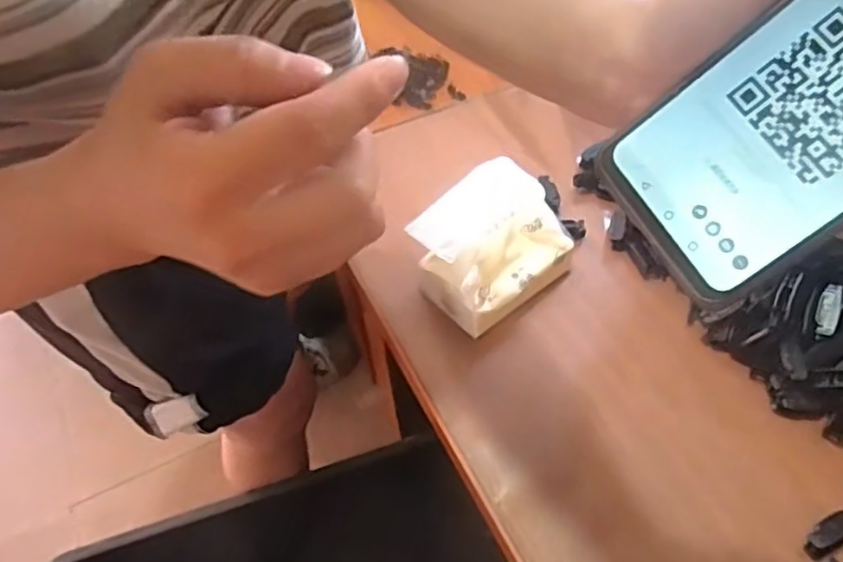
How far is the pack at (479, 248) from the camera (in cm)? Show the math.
Endpoints: (423, 294), (548, 202)
Actual span ~ 14.9 cm
Span in pixels = sqrt((548 - 423)**2 + (294 - 202)**2) = 155 px
Focal length ~ 660 px
Depth = focal length * actual span / span in pixels = 660 * 14.9 / 155 = 63.4 cm
